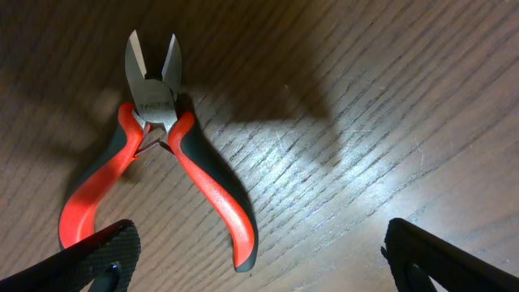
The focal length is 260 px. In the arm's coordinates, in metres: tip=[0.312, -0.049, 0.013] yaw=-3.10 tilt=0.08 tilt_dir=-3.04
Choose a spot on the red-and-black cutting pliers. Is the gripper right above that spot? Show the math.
Red-and-black cutting pliers: pixel (152, 112)
Going straight down, the gripper lands at: (253, 204)
Gap right in the picture ≈ -0.034 m
Gap up in the picture ≈ 0.044 m
Picture right, in the arm's axes = (cos(yaw), sin(yaw)) = (cos(-3.10), sin(-3.10)) = (-0.999, -0.042)
Picture up, in the arm's axes = (-sin(yaw), cos(yaw)) = (0.042, -0.999)
Move = gap right * picture right + gap up * picture up = -0.034 * (-0.999, -0.042) + 0.044 * (0.042, -0.999) = (0.036, -0.043) m
Target = tip + move = (0.312, -0.049) + (0.036, -0.043) = (0.348, -0.092) m
Length of the move = sqrt(0.036^2 + (-0.043)^2) = 0.056 m
Lined up (within 0.02 m)? 0.056 >= 0.02, so no
